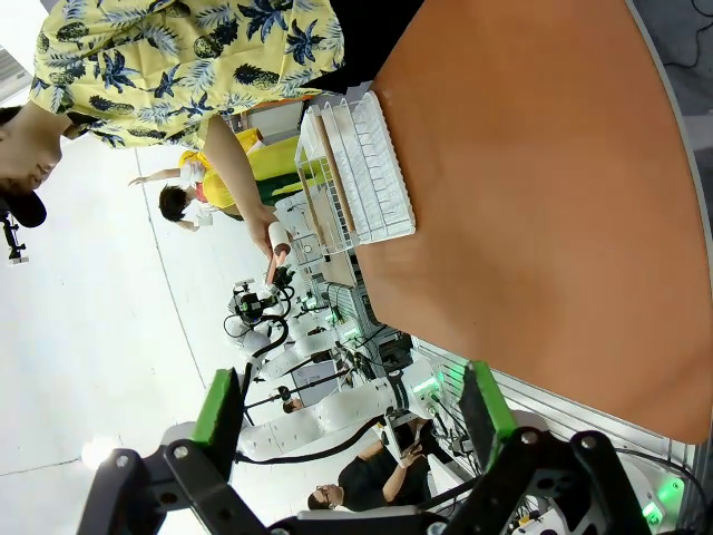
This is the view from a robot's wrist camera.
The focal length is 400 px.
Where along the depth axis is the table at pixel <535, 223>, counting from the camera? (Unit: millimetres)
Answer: 466 millimetres
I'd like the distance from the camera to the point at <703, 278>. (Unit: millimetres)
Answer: 251 millimetres
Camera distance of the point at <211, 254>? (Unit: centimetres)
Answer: 456.2 centimetres
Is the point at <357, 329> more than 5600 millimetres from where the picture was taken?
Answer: nope
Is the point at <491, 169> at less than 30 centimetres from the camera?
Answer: nope
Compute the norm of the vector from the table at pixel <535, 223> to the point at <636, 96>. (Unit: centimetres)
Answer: 22.3 centimetres
